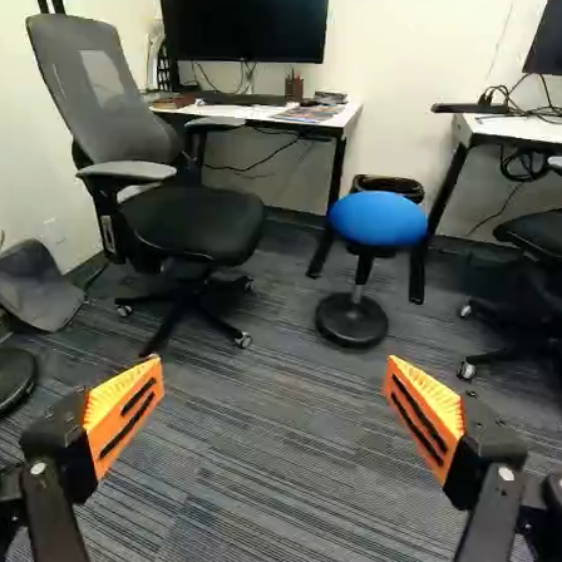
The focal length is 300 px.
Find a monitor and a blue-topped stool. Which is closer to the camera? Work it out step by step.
Monitor: pixel (217, 21), depth ≈ 130.4 cm
Blue-topped stool: pixel (378, 222), depth ≈ 91.7 cm
Compare the depths: 91.7 < 130.4
Closer: blue-topped stool
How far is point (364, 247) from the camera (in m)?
0.952
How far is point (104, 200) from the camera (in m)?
0.782
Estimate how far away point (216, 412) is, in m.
1.051
